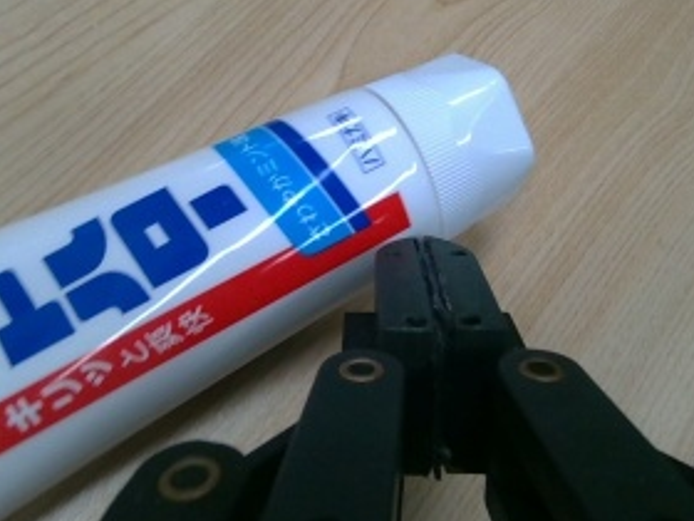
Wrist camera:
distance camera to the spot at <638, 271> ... 14.0 centimeters
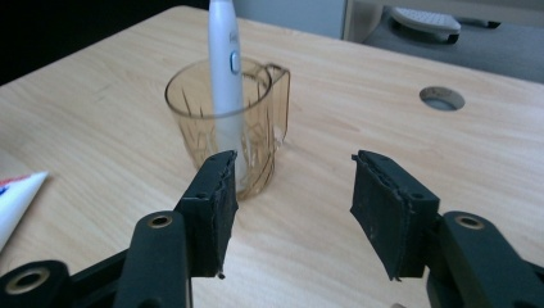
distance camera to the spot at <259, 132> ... 21.8 centimeters
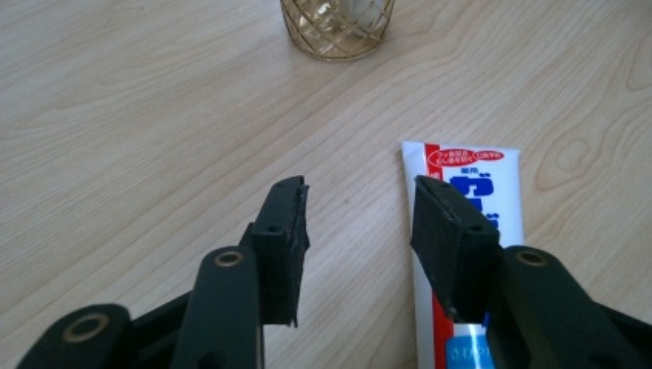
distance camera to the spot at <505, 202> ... 15.1 centimeters
